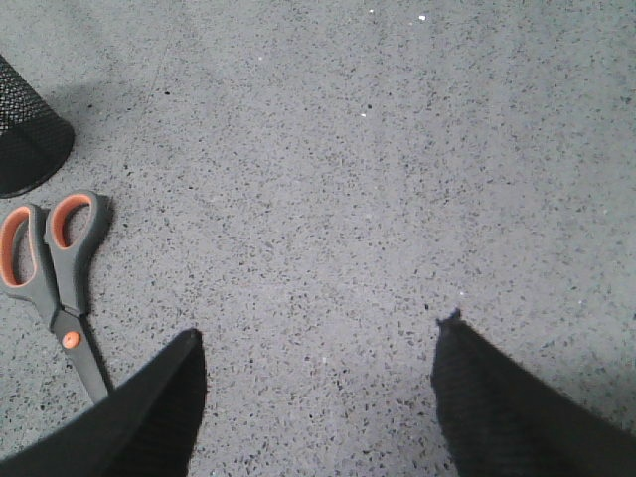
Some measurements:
how far r the fingers from the scissors
a) 251 millimetres b) 137 millimetres
a
